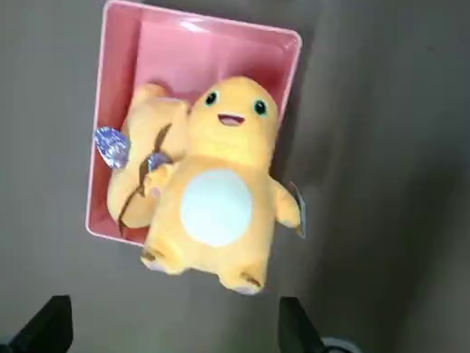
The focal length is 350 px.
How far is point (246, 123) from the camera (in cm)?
38.2
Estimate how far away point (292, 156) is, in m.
0.548
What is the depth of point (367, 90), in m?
0.504
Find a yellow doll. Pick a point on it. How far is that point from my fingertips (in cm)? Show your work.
Where the fingertips would meet: pixel (178, 302), depth ≈ 15.6 cm
Yellow doll: pixel (220, 205), depth ≈ 36.8 cm
Forward = object depth − fingertip depth = 36.8 − 15.6 = 21.2 cm
Right of the fingertips ≈ 3.3 cm
Down from the fingertips ≈ -3.3 cm
Straight-line distance = √(forward² + right² + down²) = √(21.2² + 3.3² + (-3.3)²) = 21.7 cm
